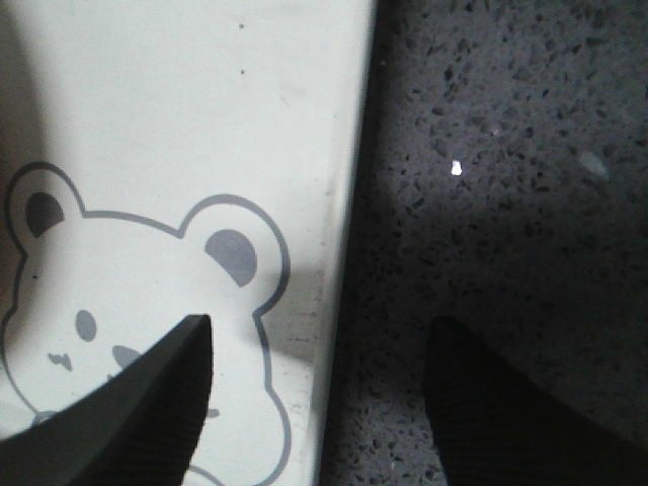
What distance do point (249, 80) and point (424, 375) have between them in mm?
86

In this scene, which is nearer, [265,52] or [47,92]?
[265,52]

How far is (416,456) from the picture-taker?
0.442ft

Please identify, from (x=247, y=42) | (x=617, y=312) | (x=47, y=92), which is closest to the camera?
(x=617, y=312)

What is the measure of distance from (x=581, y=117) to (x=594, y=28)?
18 mm

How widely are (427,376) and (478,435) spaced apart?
0.097 feet

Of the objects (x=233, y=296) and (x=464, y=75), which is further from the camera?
(x=233, y=296)

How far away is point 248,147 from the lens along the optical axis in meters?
0.134

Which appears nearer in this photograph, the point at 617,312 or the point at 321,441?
the point at 617,312

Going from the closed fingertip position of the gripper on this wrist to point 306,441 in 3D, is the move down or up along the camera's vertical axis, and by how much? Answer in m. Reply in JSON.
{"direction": "down", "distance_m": 0.027}

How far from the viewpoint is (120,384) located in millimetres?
84

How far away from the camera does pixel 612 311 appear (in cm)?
10.8

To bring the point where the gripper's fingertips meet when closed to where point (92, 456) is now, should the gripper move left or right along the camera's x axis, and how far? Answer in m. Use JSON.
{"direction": "left", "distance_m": 0.029}

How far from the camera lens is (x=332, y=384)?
0.458 ft

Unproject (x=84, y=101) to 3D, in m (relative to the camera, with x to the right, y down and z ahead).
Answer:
(-0.072, -0.038, 0.152)

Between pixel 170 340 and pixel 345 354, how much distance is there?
53 millimetres

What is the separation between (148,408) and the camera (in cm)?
7.7

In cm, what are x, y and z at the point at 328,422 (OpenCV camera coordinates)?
(0.2, 5.5, 14.3)

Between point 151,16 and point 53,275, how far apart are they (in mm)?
91

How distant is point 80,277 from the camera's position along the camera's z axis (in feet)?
0.539

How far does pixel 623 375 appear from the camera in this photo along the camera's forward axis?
110 millimetres

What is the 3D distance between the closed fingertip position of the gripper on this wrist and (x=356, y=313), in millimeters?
18

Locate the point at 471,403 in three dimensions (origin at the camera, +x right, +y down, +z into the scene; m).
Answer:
(0.027, 0.032, 0.092)

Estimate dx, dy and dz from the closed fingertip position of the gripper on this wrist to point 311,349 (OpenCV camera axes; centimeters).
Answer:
(-0.3, 0.3, 1.5)

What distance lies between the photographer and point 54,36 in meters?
0.152

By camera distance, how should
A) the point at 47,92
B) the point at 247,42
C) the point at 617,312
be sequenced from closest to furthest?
the point at 617,312
the point at 247,42
the point at 47,92

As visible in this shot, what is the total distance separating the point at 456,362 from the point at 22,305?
0.498 feet
